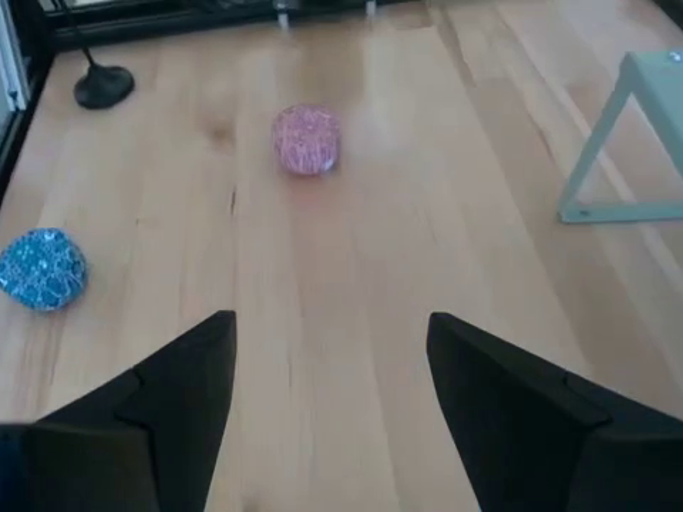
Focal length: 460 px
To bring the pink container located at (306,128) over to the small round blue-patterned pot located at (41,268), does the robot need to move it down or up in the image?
down
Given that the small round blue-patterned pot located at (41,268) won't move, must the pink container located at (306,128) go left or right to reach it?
left
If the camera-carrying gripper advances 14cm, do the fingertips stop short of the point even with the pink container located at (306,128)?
yes
